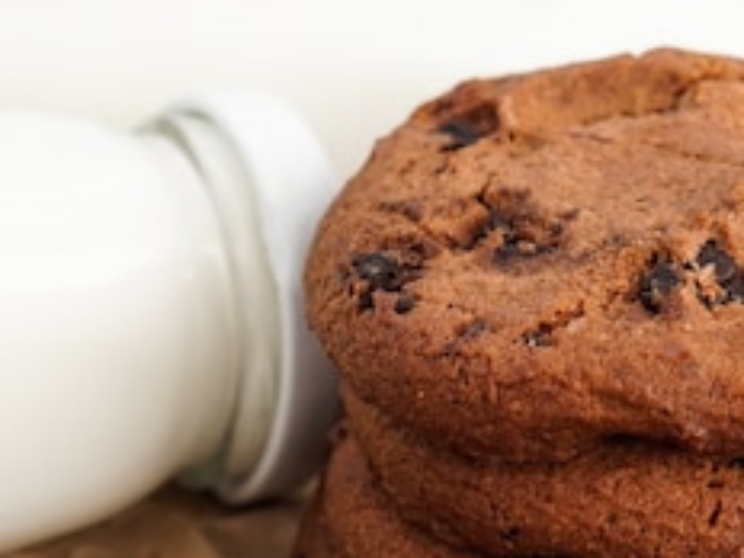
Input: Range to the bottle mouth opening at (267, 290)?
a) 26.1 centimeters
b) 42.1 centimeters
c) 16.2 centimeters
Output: b)
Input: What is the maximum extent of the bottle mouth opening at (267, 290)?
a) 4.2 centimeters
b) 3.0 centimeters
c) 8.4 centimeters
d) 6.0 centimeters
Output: a)
